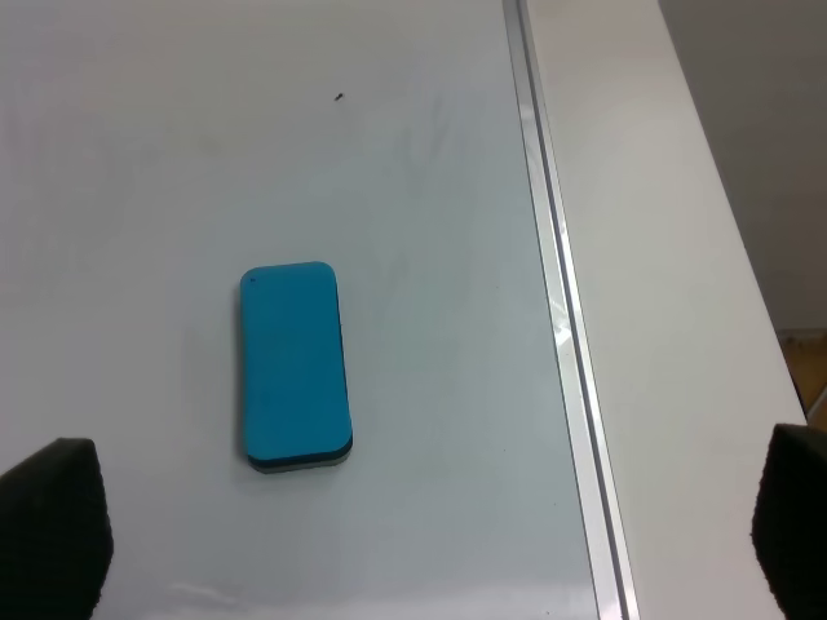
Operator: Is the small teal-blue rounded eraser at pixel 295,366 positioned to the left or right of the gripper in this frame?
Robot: left
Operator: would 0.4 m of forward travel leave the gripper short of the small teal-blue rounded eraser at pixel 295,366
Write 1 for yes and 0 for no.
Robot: 0
